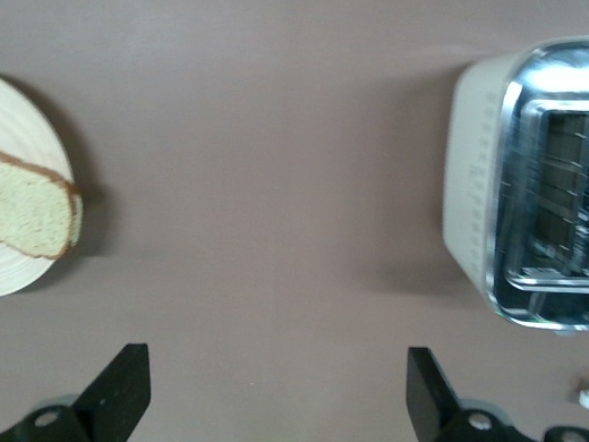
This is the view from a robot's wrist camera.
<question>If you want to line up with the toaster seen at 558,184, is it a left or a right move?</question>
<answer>right</answer>
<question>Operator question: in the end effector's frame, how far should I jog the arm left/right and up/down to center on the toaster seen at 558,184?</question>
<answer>right 24.2cm / up 4.3cm</answer>
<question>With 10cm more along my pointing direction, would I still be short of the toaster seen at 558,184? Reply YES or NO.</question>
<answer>YES</answer>
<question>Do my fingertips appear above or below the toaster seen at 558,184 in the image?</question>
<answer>below</answer>
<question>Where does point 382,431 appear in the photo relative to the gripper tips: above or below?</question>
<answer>below</answer>
